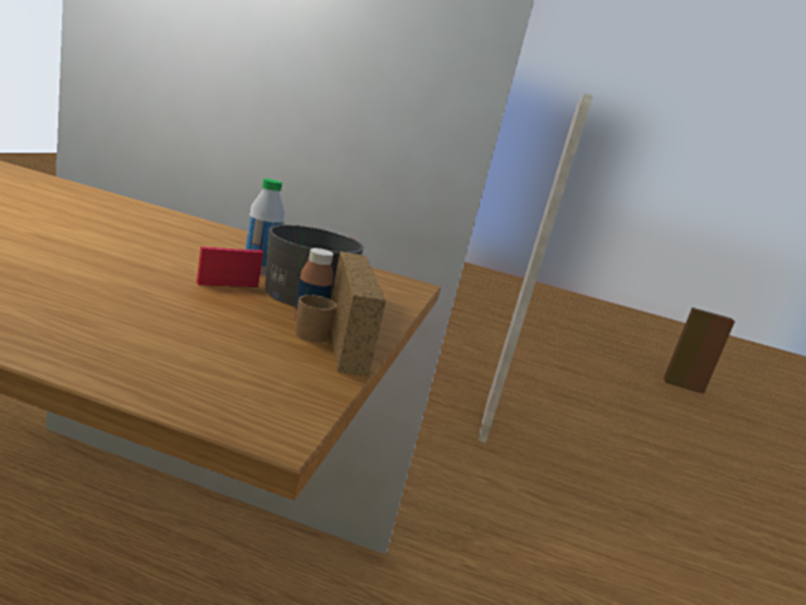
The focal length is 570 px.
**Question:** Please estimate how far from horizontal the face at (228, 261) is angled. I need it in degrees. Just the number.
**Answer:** 90

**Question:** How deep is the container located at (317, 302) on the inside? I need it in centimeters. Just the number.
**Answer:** 4

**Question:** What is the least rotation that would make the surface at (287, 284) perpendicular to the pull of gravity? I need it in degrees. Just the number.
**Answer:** 85

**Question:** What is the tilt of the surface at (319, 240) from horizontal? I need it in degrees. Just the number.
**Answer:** 86

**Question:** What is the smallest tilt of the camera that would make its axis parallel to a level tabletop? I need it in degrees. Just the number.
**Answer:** 18

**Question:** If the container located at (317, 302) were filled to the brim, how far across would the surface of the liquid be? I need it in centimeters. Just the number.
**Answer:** 4

